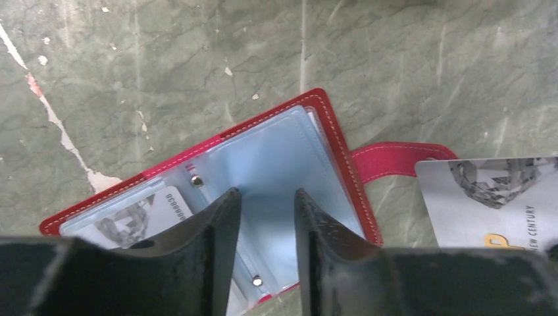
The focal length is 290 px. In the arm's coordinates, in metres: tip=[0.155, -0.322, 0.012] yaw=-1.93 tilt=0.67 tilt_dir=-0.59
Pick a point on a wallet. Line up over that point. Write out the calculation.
Wallet: at (281, 153)
Where the gripper would land: (266, 193)
Gap right in the picture ~ 0.008 m
Gap up in the picture ~ 0.022 m
Picture right, in the arm's axes = (cos(yaw), sin(yaw)) = (cos(-1.93), sin(-1.93)) = (-0.352, -0.936)
Picture up, in the arm's axes = (-sin(yaw), cos(yaw)) = (0.936, -0.352)
Move = gap right * picture right + gap up * picture up = 0.008 * (-0.352, -0.936) + 0.022 * (0.936, -0.352) = (0.018, -0.015) m
Goal = tip + move = (0.155, -0.322) + (0.018, -0.015) = (0.173, -0.337) m
Length of the move = sqrt(0.018**2 + (-0.015)**2) = 0.023 m
Lined up before moving (within 0.02 m)? 0.023 >= 0.02, so no
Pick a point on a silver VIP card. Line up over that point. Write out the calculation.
Silver VIP card: at (159, 210)
Where the gripper would land: (266, 193)
Gap right in the picture ~ -0.053 m
Gap up in the picture ~ -0.006 m
Picture right, in the arm's axes = (cos(yaw), sin(yaw)) = (cos(-1.93), sin(-1.93)) = (-0.352, -0.936)
Picture up, in the arm's axes = (-sin(yaw), cos(yaw)) = (0.936, -0.352)
Move = gap right * picture right + gap up * picture up = -0.053 * (-0.352, -0.936) + (-0.006) * (0.936, -0.352) = (0.013, 0.052) m
Goal = tip + move = (0.155, -0.322) + (0.013, 0.052) = (0.168, -0.270) m
Length of the move = sqrt(0.013**2 + 0.052**2) = 0.054 m
Lined up before moving (within 0.02 m)? 0.054 >= 0.02, so no
